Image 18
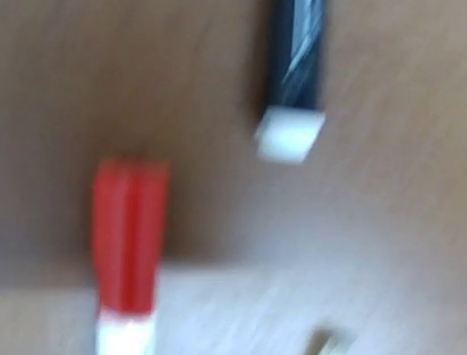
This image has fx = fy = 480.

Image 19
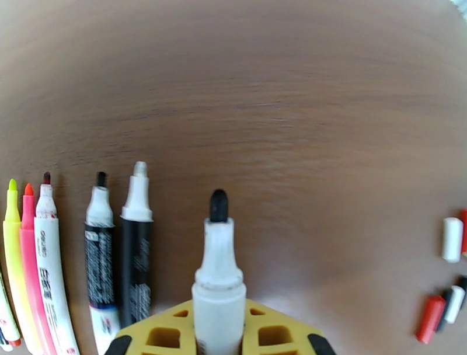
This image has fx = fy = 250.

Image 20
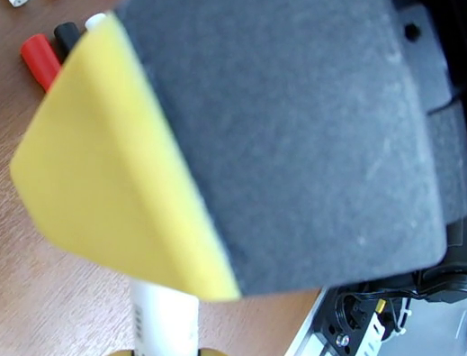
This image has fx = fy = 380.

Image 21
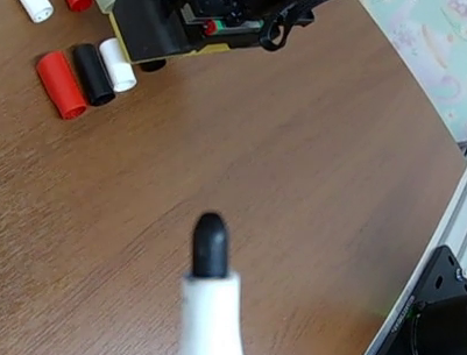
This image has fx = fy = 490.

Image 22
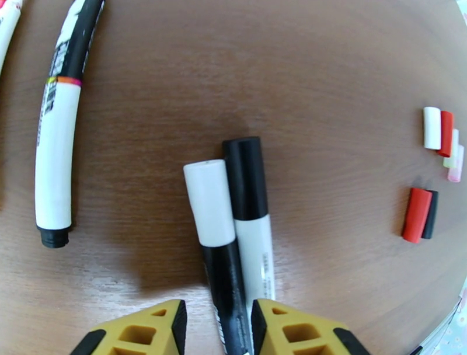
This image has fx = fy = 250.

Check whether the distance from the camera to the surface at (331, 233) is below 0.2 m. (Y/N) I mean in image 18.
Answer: Y.
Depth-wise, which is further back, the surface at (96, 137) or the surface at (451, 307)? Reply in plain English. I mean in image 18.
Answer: The surface at (451, 307) is the more distant one.
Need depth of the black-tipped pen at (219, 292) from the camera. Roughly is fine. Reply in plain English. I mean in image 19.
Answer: Close to 0.06 m.
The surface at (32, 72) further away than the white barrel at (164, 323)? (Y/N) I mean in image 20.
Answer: Y.
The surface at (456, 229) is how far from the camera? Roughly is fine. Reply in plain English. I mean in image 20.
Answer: It's 0.26 m away.
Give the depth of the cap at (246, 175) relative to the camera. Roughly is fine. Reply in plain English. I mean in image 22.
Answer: It's about 0.09 m away.
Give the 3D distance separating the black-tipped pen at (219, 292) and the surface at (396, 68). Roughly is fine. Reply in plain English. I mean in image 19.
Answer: It's about 0.19 m.
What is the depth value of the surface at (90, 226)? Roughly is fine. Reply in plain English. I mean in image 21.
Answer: The depth is 0.25 m.
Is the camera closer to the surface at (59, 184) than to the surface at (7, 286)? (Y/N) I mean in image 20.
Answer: Y.
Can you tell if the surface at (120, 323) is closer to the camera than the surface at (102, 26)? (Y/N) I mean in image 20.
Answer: N.
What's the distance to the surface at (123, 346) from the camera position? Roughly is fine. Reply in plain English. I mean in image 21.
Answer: I'd estimate 0.24 m.
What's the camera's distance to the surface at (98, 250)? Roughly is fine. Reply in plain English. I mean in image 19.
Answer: Roughly 0.10 m from the viewpoint.
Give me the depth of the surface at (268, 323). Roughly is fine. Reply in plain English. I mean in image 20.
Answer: The surface at (268, 323) sits about 0.26 m away.
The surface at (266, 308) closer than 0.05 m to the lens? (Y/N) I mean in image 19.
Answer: N.
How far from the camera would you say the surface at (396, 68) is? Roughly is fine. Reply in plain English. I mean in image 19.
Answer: 0.13 m, roughly.
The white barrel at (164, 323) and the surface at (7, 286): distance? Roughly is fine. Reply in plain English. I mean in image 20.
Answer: Best guess: 0.14 m.
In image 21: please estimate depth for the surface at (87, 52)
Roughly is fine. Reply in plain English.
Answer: I'd say 0.28 m.
